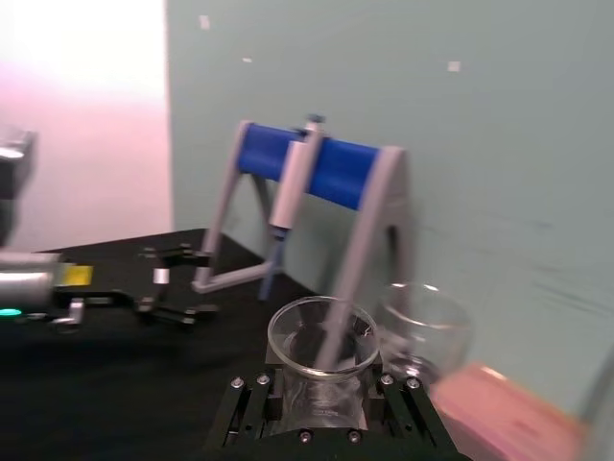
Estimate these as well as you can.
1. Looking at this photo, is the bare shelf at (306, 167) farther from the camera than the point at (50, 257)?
This image doesn't seem to have a bare shelf in it.
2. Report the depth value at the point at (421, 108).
Looks like 17.4 inches.
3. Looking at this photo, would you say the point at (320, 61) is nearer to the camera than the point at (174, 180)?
Yes.
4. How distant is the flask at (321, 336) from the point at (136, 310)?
Approximately 9.6 inches.
